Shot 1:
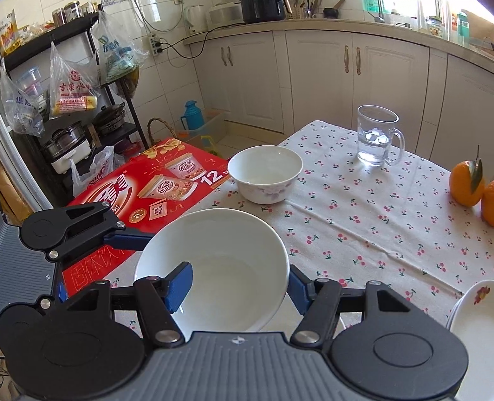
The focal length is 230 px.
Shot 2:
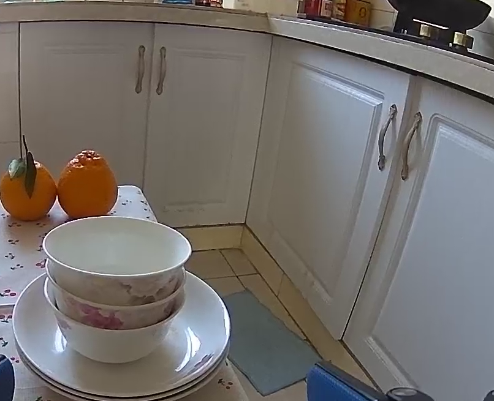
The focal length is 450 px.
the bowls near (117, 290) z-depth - 29.3 centimeters.
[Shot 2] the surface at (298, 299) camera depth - 133.0 centimeters.
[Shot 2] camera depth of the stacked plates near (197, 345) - 37.0 centimeters.
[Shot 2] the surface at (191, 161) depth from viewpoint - 146.5 centimeters.
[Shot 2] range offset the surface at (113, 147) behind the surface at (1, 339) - 98.0 centimeters.
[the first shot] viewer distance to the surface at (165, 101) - 159.1 centimeters.
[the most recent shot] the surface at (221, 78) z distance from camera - 138.4 centimeters.
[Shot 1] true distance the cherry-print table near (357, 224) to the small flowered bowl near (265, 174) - 17.0 centimeters.
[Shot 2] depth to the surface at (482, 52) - 120.1 centimeters.
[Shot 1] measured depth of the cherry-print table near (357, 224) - 31.0 centimeters.
